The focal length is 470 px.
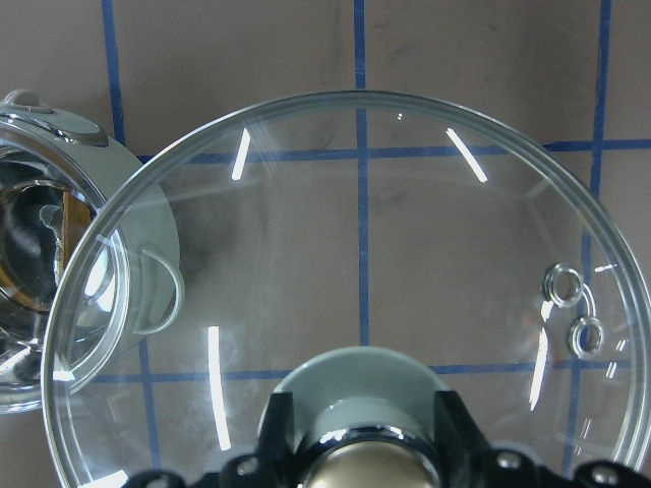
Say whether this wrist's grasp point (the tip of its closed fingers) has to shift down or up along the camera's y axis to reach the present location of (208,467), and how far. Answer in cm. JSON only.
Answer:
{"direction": "down", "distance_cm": 13.4}

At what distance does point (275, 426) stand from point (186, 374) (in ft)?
1.243

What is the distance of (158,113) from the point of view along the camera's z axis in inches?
18.47

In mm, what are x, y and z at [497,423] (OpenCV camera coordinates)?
(174, 192, 492)

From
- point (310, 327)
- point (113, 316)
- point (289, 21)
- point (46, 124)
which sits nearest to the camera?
point (113, 316)

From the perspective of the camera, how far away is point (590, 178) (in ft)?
1.570

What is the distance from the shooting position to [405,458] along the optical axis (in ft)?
0.412

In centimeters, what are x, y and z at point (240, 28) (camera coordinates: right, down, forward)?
(-8.8, -20.4, 45.3)

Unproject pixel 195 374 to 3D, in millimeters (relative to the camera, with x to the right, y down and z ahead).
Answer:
(-137, 135, 472)

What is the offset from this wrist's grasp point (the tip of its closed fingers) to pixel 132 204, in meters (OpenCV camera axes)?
(-0.087, -0.074, 0.021)

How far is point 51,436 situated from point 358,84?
38.6 cm

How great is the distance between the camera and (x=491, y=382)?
519 millimetres

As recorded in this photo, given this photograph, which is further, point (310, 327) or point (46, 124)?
point (310, 327)

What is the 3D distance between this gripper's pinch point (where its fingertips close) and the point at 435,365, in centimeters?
38.0

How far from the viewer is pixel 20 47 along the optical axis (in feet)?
1.500

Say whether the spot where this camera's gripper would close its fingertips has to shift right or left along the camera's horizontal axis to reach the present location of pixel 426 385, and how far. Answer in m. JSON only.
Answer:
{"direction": "right", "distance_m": 0.019}

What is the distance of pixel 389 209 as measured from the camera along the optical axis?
1.593ft

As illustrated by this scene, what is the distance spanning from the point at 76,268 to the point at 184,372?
12.88 inches

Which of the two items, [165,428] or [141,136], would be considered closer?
[165,428]

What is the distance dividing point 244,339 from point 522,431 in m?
0.304

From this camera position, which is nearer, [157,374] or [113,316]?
[113,316]

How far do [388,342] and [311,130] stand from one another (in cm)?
23.9

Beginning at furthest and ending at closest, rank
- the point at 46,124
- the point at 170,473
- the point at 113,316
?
the point at 46,124 → the point at 113,316 → the point at 170,473

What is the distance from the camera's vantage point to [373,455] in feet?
0.411

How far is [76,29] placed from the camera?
0.454 meters

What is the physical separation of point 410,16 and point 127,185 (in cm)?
36.9

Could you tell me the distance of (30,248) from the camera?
447 millimetres
